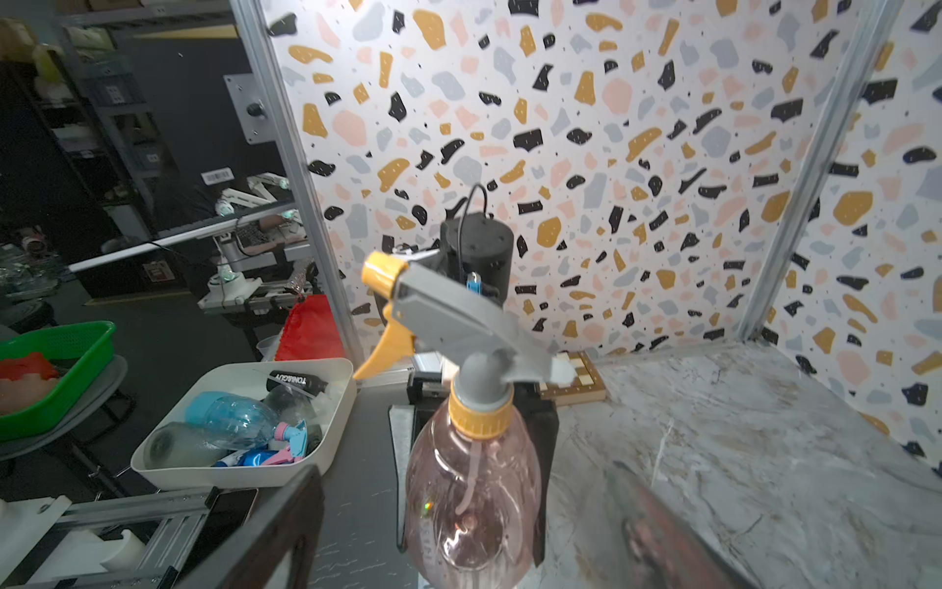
[request] Vertical offset of the pink spray bottle located at (x=471, y=489) w.r.t. gripper axis, end-effector frame. No need to be exact.
[reply] down by 0.06 m
[request] Forward gap along the gripper's axis between gripper tips and the pink spray bottle located at (x=471, y=489)? No need to be exact.
[reply] 0.04 m
[request] State the distance between the gripper fingertips and the grey-and-orange spray nozzle located at (x=458, y=316). No need to be exact.
[reply] 0.05 m
